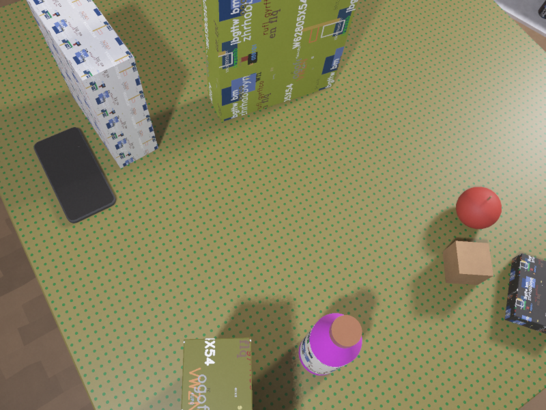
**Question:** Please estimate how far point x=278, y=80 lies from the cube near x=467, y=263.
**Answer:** 36.5cm

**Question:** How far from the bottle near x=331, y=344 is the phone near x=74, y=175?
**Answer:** 43.0cm

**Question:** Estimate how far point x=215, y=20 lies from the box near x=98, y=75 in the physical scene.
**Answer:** 14.8cm

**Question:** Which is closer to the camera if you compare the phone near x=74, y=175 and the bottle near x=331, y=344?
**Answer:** the bottle

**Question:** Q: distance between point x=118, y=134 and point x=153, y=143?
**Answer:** 7.2cm

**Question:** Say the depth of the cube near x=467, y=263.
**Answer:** 63.6cm

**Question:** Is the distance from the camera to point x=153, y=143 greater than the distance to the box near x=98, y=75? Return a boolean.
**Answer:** true

